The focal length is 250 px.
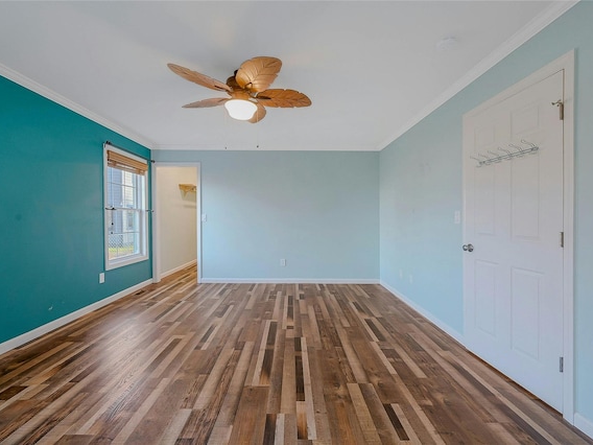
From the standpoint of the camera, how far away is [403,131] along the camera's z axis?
12.0 feet

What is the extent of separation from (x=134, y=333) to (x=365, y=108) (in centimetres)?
362

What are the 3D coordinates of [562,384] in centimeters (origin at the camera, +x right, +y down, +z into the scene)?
(162, 100, 155)

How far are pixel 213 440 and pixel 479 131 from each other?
2990 millimetres

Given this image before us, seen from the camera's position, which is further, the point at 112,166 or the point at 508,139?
the point at 112,166

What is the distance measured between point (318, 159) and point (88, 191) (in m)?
3.51

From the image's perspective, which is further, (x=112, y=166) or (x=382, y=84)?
(x=112, y=166)

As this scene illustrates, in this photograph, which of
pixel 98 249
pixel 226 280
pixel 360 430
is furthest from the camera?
pixel 226 280

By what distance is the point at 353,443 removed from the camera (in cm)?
131

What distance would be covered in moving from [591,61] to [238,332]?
3.28 m

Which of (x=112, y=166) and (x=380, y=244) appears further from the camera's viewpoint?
(x=380, y=244)

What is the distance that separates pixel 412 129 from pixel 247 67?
257 centimetres

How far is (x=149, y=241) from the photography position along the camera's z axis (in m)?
4.42

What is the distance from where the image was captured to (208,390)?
1704mm

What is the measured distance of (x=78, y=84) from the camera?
2381mm

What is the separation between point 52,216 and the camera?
2.60 meters

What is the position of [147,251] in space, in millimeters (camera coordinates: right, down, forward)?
(-2709, 526, 4374)

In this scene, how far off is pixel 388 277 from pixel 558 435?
2.85 metres

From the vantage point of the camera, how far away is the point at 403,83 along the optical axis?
2.42m

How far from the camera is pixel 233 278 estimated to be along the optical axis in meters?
4.57

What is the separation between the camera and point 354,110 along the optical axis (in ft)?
9.92

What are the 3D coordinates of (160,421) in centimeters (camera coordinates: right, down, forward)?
(-81, 118, 143)

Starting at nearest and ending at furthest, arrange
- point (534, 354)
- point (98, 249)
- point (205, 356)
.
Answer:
point (534, 354), point (205, 356), point (98, 249)
